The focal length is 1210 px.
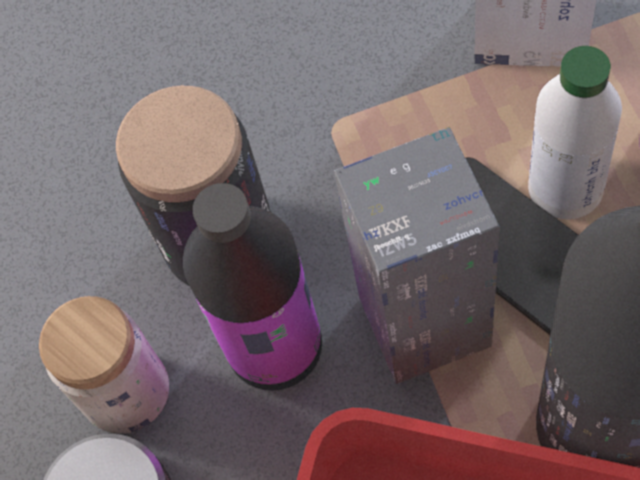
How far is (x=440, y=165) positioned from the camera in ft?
2.23

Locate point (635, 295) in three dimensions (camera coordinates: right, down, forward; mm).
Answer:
(144, 25, 549)

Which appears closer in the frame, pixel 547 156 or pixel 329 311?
pixel 547 156

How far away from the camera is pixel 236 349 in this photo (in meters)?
0.77

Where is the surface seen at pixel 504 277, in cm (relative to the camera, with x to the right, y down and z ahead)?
(12.9, 2.6, 84.0)

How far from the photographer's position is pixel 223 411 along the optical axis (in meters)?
0.83

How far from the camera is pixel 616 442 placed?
0.68 meters

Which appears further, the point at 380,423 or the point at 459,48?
the point at 459,48

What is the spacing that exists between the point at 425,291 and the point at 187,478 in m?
0.23

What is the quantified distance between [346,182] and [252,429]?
22.3 cm

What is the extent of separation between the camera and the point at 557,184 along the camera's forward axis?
2.694 feet

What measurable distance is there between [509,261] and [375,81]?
0.19 m

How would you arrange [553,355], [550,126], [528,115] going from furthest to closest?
[528,115] > [550,126] > [553,355]

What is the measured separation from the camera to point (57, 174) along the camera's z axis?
926 millimetres

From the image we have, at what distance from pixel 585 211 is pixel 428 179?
22.2 centimetres

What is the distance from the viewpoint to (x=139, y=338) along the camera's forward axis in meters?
0.77

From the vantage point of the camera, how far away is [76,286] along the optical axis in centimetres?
88.3
